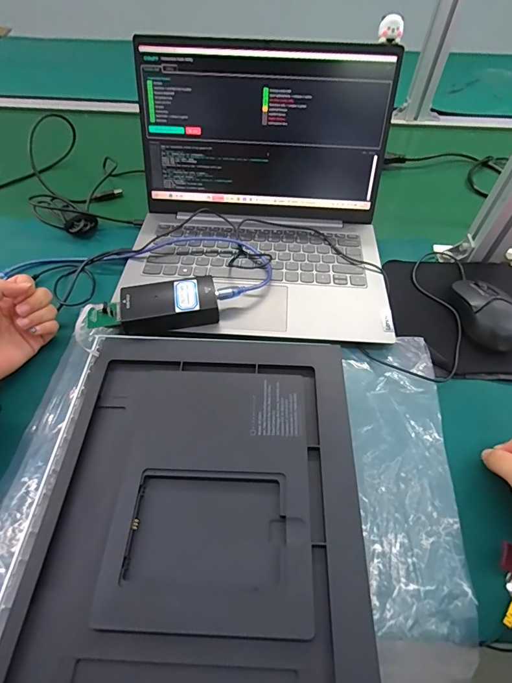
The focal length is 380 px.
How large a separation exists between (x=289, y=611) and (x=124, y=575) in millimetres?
120

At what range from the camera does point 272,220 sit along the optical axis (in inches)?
21.15

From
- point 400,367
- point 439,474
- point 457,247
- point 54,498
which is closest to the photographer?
point 54,498

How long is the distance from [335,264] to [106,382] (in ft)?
0.999

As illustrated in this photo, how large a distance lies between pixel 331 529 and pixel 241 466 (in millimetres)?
85

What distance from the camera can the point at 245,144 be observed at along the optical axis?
0.502 metres

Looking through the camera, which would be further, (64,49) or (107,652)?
(64,49)

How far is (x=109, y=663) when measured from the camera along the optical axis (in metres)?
0.248

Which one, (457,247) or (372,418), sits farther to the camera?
(457,247)

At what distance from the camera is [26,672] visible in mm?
241

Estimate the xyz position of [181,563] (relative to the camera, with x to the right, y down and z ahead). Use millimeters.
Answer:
(-55, 164, 278)

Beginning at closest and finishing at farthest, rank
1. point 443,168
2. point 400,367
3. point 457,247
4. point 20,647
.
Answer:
point 20,647, point 400,367, point 457,247, point 443,168

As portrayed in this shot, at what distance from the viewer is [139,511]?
29.8 cm

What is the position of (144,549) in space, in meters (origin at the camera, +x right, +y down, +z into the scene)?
(-0.084, 0.157, 0.284)

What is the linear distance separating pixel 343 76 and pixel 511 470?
1.527ft

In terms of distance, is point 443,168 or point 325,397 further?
point 443,168

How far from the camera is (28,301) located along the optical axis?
391 millimetres

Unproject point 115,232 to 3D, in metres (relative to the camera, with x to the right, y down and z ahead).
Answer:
(-0.202, -0.157, 0.541)

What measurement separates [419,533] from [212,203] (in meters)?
0.471

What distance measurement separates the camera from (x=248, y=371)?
1.210 feet

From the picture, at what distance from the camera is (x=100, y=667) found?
24.7 cm

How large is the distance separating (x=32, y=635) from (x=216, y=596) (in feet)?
0.409

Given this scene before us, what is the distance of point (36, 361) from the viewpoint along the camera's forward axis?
0.411 metres
